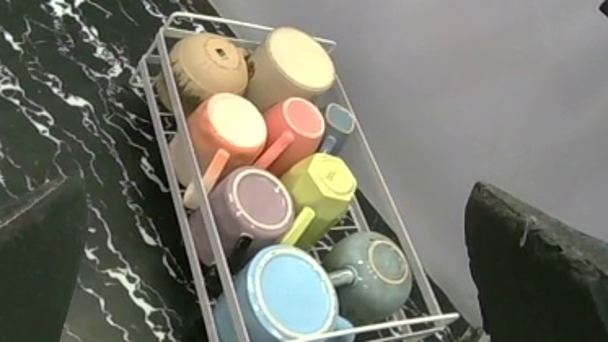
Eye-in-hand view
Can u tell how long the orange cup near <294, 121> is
~3.4 inches
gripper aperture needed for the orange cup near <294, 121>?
~2.4 inches
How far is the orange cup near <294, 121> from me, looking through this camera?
~28.6 inches
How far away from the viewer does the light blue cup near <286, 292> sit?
~23.5 inches
